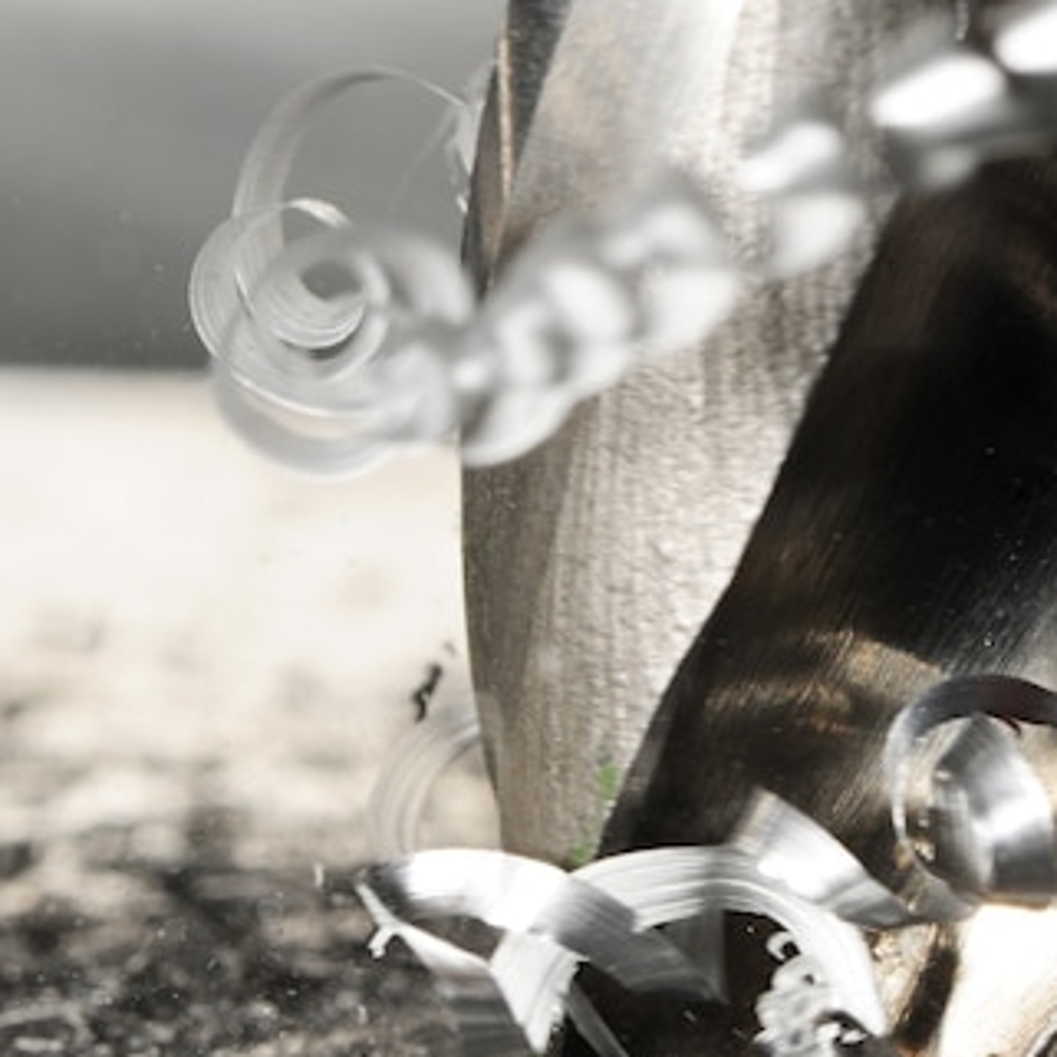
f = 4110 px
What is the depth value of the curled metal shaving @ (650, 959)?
The camera's distance to the curled metal shaving @ (650, 959) comes out to 0.106 m.
